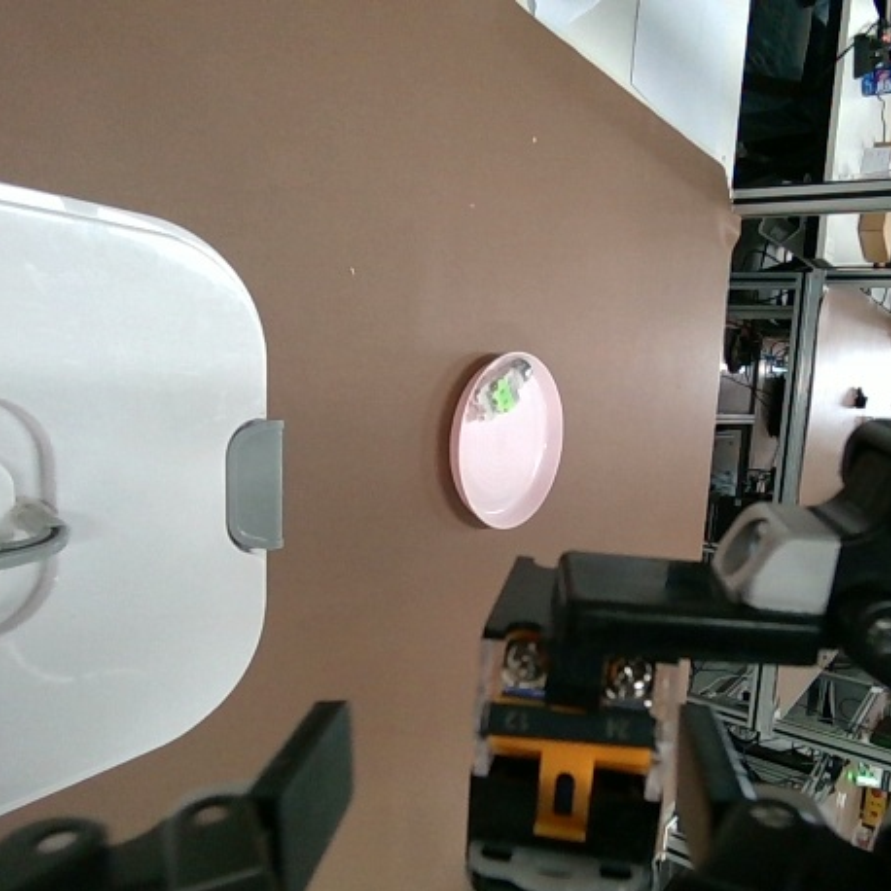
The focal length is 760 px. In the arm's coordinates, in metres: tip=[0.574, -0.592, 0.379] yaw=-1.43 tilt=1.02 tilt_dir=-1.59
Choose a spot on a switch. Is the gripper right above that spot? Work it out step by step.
Switch: at (565, 748)
Spot straight below the gripper: (513, 760)
Gap right in the picture: about 0.007 m
Gap up in the picture: about 0.002 m
Picture right, in the arm's axes = (cos(yaw), sin(yaw)) = (cos(-1.43), sin(-1.43)) = (0.140, -0.990)
Picture up, in the arm's axes = (-sin(yaw), cos(yaw)) = (0.990, 0.140)
Move = gap right * picture right + gap up * picture up = 0.007 * (0.140, -0.990) + 0.002 * (0.990, 0.140) = (0.003, -0.007) m
New position = tip + move = (0.574, -0.592) + (0.003, -0.007) = (0.577, -0.599) m
Distance to move = sqrt(0.003^2 + (-0.007)^2) = 0.008 m
Lined up (within 0.02 m)? 0.008 < 0.02, so yes
